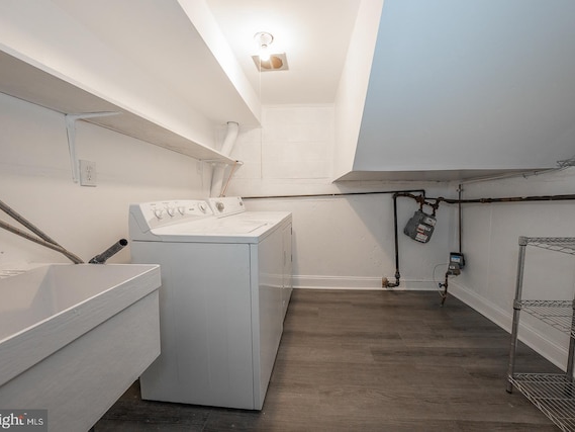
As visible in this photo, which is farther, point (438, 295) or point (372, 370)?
point (438, 295)

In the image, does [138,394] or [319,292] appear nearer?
[138,394]

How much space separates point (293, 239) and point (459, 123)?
1.85 m

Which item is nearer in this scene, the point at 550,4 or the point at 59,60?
the point at 550,4

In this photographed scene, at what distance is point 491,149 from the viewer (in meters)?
1.37

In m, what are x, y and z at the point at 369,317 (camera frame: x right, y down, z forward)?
(0.73, 0.88, 1.97)

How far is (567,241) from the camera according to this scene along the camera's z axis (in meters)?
1.10

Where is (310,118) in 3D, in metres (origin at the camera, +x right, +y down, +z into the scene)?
(0.27, -1.08, 2.56)

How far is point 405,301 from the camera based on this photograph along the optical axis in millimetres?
2240

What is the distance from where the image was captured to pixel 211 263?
110cm

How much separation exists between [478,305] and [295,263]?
1.81 m

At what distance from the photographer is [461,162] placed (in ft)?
4.87

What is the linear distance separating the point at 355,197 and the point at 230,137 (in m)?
1.50

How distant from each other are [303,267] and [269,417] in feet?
5.27

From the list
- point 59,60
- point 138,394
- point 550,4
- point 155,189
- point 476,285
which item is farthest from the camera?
point 476,285

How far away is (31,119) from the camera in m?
1.01

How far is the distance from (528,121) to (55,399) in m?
2.14

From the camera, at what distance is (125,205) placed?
1482mm

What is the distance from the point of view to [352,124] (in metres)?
1.54

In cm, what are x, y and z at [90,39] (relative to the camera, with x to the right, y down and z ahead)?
(-98, -88, 123)

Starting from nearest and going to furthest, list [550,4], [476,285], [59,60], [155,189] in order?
[550,4]
[59,60]
[155,189]
[476,285]

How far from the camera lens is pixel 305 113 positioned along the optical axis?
2564 millimetres

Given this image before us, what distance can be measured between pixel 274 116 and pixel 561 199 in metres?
2.44
